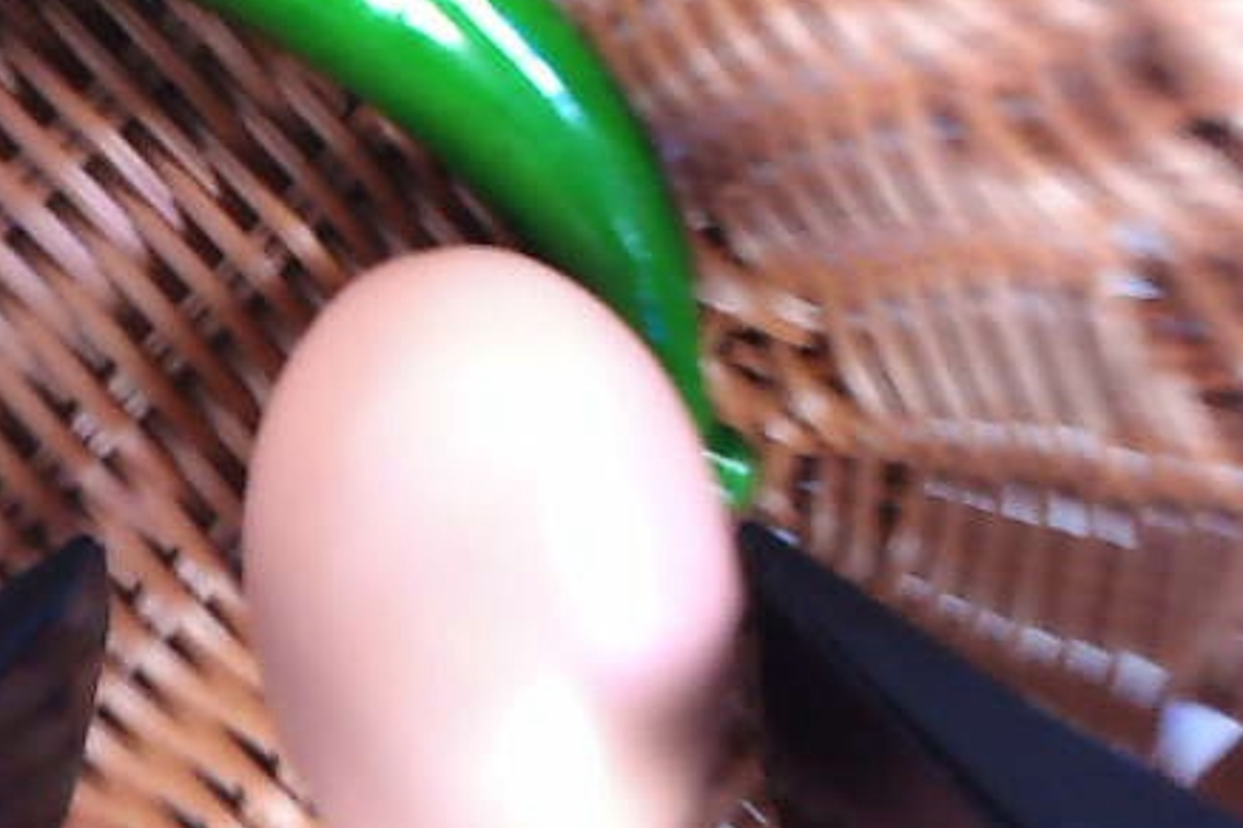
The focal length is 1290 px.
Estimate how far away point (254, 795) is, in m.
0.143
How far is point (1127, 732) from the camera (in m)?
0.119
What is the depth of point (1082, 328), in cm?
12.0
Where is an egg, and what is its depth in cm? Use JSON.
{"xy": [493, 587], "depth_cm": 10.2}
